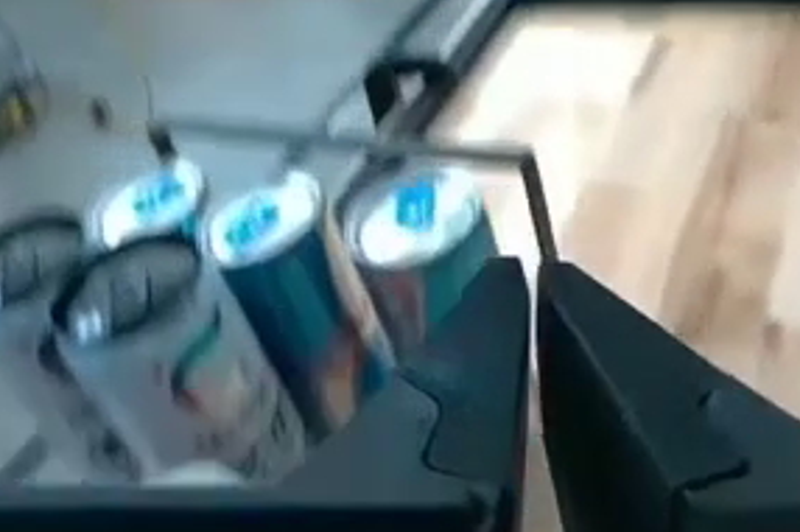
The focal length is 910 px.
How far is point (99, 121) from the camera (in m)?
2.747
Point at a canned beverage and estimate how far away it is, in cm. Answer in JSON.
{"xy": [418, 225], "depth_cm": 32.7}
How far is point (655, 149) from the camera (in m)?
0.614
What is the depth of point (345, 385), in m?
0.378
